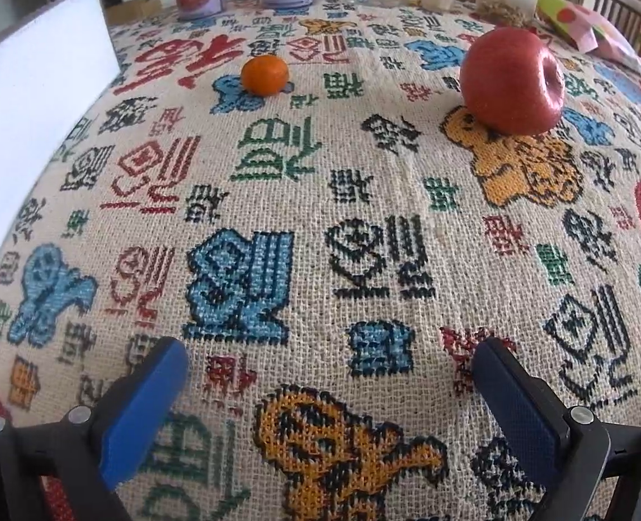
the spot at pixel (101, 43) distance to camera: 21.3cm.
the spot at pixel (401, 327) distance to camera: 11.7cm.
the spot at pixel (106, 362) distance to camera: 11.1cm.
the spot at pixel (184, 64) distance to camera: 25.0cm.
